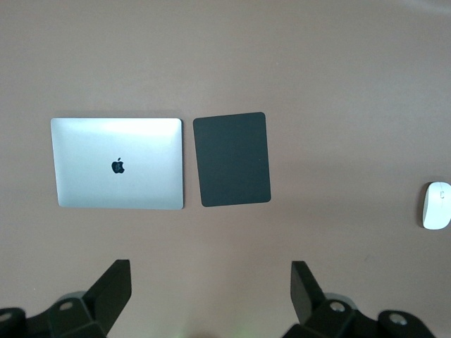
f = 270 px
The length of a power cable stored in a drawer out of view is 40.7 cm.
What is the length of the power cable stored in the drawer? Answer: 40.7 cm.
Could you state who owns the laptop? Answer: It is not possible to determine the owner of the laptop from this photo.
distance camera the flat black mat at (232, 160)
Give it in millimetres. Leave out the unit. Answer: 632
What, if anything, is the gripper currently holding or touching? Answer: The gripper is not holding or touching any object.
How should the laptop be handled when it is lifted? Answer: Gently, with firm, even support.
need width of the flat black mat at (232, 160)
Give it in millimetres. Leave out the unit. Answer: 163
